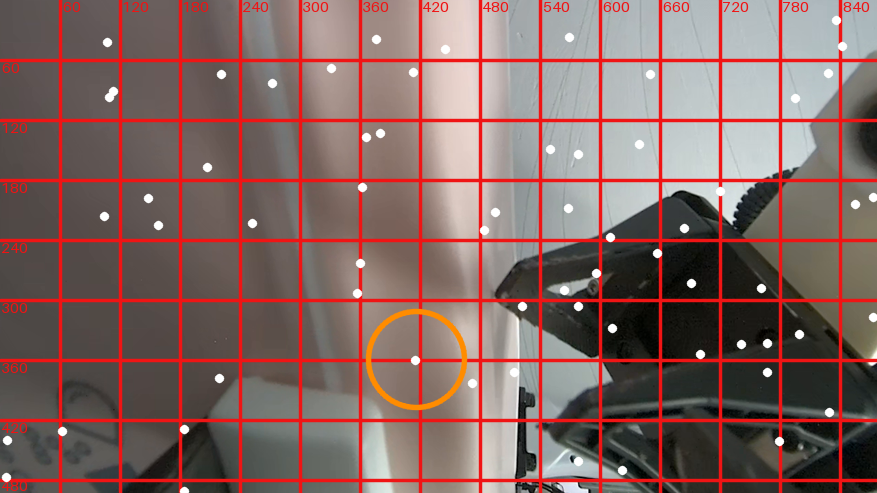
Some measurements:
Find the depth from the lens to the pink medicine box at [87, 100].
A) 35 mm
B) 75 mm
B)
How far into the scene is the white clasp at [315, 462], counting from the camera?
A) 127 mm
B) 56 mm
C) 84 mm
C)
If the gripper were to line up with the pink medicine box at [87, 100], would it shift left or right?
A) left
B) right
A)
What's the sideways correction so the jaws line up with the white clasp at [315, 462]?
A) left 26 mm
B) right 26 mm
A)
